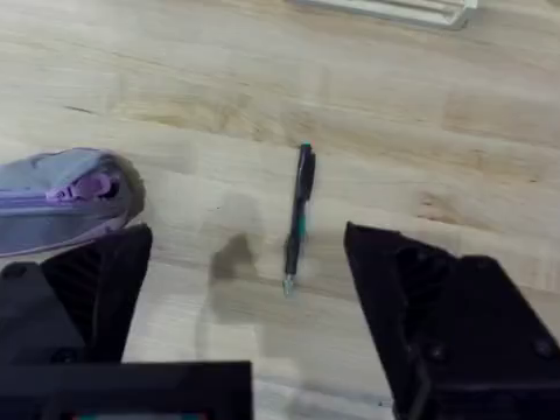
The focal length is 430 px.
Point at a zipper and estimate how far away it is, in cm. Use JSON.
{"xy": [93, 188], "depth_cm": 34.7}
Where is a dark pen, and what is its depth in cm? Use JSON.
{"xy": [306, 161], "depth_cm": 41.8}
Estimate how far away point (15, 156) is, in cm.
43.6
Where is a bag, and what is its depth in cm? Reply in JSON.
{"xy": [34, 204], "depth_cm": 33.4}
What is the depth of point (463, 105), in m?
0.427
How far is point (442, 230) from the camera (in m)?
0.411
